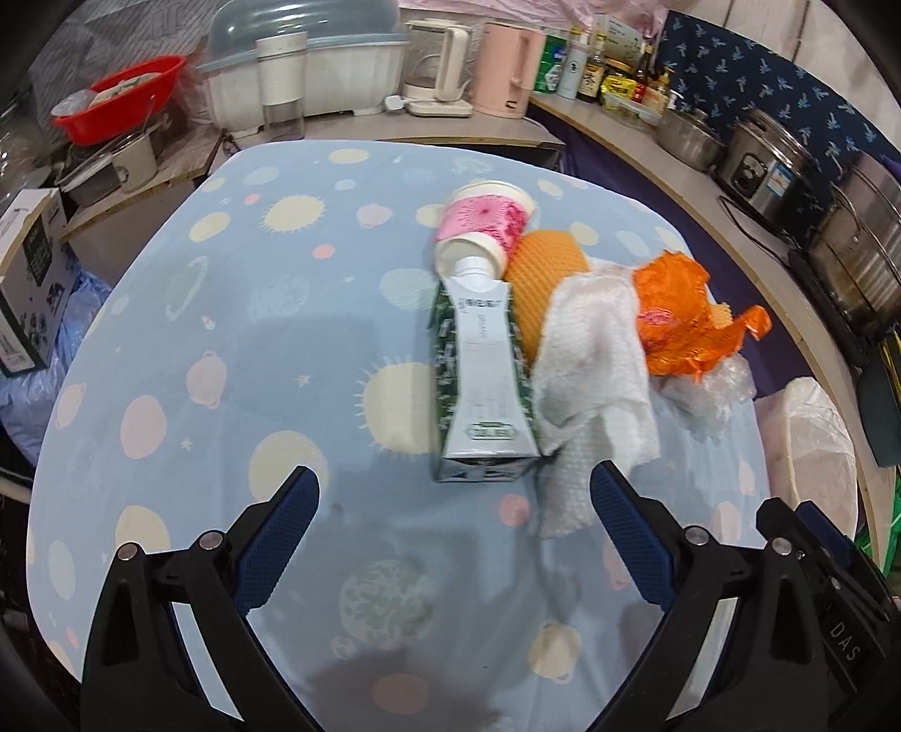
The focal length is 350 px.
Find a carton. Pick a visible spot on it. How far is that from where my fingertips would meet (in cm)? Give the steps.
Where the fingertips would meet: pixel (451, 455), depth: about 13.1 cm
Carton: pixel (483, 433), depth: about 15.7 cm
Ahead = object depth - fingertip depth = 15.7 - 13.1 = 2.6 cm
Right of the fingertips: about 1.5 cm
Down from the fingertips: about -0.4 cm
Straight-line distance = sqrt(ahead^2 + right^2 + down^2) = sqrt(2.6^2 + 1.5^2 + (-0.4)^2) = 3.0 cm
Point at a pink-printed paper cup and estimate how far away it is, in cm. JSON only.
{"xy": [486, 217], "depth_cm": 24.4}
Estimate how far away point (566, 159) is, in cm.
72.1
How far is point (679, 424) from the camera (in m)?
0.236
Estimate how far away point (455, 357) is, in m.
0.178
